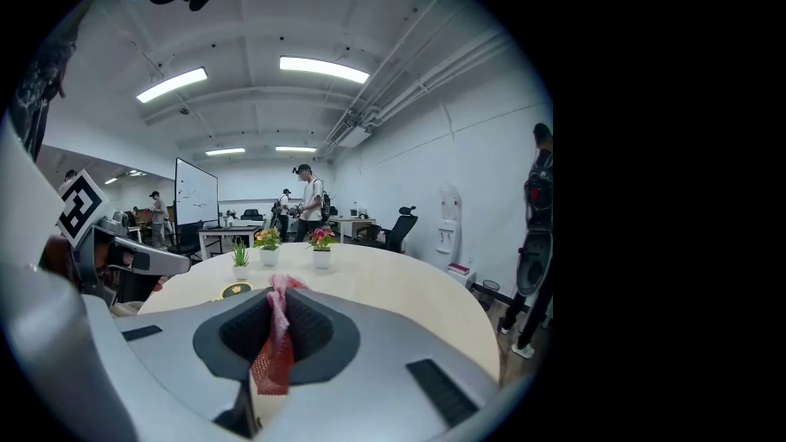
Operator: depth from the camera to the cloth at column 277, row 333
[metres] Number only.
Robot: 0.09
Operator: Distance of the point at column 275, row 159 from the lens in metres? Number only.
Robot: 5.07
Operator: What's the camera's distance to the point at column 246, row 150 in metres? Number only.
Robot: 4.77
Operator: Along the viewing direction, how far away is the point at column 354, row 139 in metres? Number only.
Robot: 3.07
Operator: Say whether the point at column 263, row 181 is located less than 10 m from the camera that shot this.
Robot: Yes
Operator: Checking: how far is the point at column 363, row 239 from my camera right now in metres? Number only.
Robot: 2.57
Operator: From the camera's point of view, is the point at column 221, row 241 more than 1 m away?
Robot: Yes
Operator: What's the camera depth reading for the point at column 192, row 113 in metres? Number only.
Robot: 2.39
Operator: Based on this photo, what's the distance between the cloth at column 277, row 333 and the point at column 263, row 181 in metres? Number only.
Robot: 5.31
